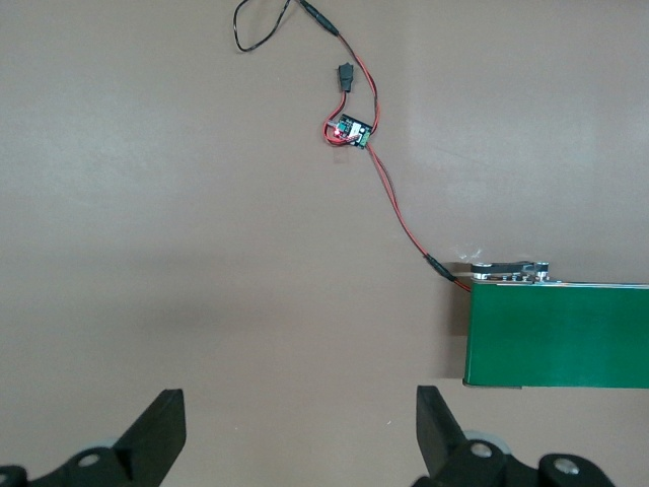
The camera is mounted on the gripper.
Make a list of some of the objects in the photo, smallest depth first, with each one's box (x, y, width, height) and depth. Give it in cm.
green metal box: [464, 281, 185, 108]; 55.2 cm
black wire connector: [338, 63, 16, 29]; 55.6 cm
small green circuit board: [335, 114, 37, 35]; 57.2 cm
black wire connector: [424, 254, 33, 28]; 60.6 cm

